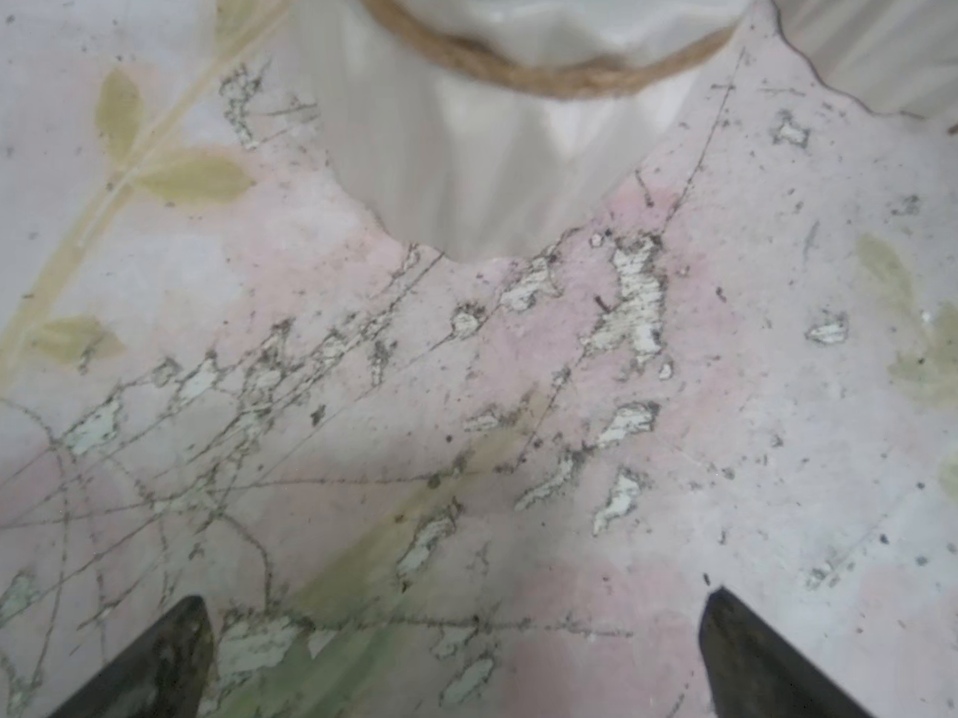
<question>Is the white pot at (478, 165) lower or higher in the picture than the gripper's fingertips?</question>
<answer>higher</answer>
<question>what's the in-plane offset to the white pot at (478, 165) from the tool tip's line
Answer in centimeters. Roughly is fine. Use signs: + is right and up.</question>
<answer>+0, +7</answer>
